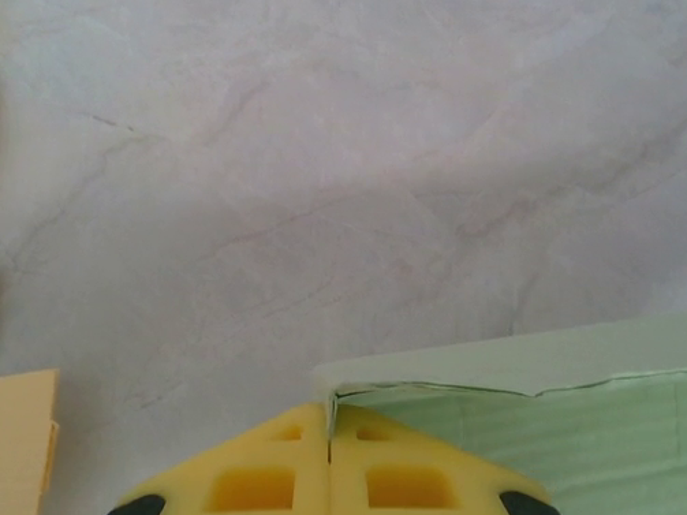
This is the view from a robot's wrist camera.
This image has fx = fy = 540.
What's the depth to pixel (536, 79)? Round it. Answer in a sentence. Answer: Measured from the camera, pixel (536, 79) is 0.25 meters away.
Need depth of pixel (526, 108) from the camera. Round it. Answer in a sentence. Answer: As far as I can tell, pixel (526, 108) is 0.24 meters from the camera.
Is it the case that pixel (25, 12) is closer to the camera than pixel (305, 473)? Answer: Nope.
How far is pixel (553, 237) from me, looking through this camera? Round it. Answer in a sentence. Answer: Pixel (553, 237) lies at roughly 0.23 meters from the camera.
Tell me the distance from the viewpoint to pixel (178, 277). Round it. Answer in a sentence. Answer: Seen from the camera, pixel (178, 277) lies at a depth of 0.20 meters.
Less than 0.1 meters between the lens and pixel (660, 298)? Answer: Nope.
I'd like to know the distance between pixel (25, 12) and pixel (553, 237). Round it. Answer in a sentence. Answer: The estimated distance from pixel (553, 237) to pixel (25, 12) is 0.25 meters.
